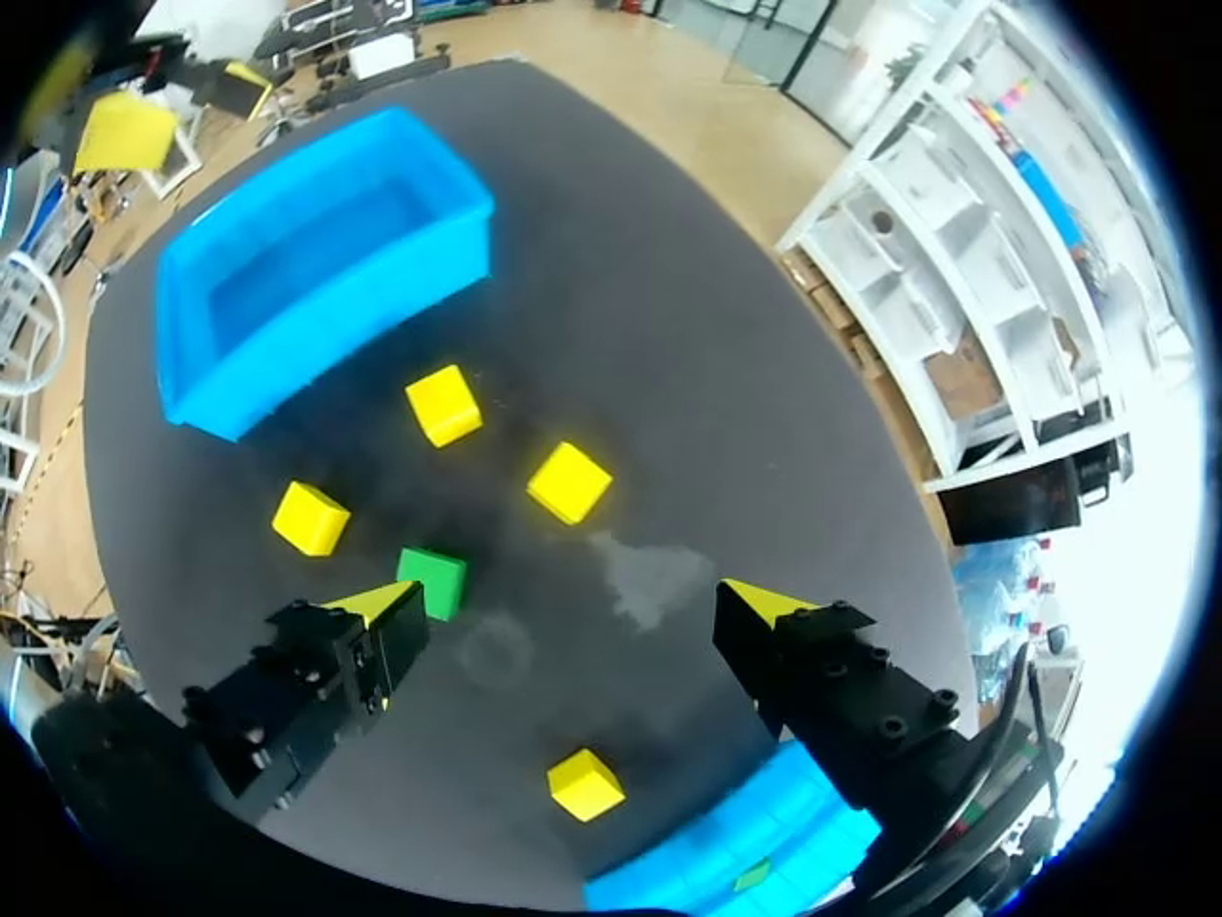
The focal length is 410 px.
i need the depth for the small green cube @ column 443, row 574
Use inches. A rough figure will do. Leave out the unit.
7
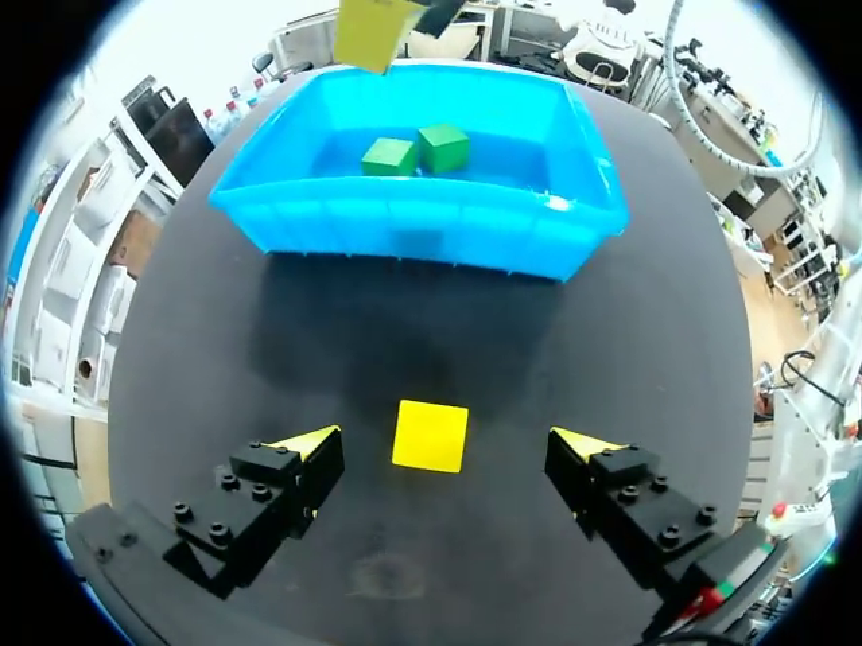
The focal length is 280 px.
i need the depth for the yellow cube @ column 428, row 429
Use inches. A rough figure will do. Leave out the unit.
5
